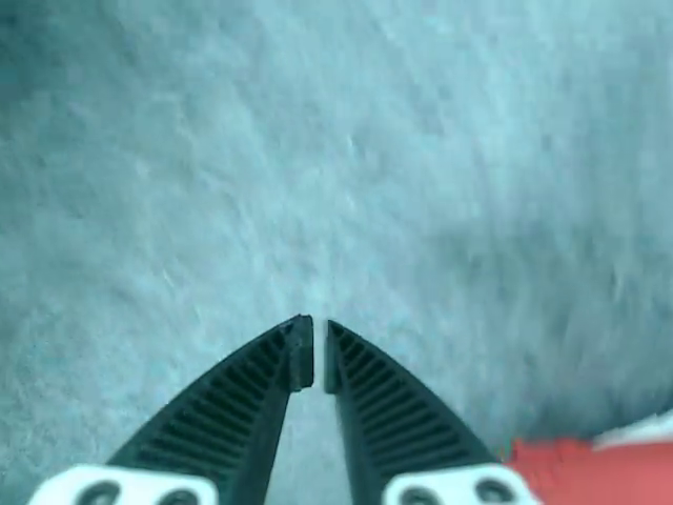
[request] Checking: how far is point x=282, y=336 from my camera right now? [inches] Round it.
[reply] 5 inches
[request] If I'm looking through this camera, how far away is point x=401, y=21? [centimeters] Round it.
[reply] 18 centimeters
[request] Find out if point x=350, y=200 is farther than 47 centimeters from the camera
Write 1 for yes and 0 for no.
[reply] 0
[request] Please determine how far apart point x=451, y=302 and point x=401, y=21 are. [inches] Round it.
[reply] 5 inches
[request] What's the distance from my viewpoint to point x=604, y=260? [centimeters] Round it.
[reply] 21 centimeters
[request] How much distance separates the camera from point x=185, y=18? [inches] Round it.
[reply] 7 inches
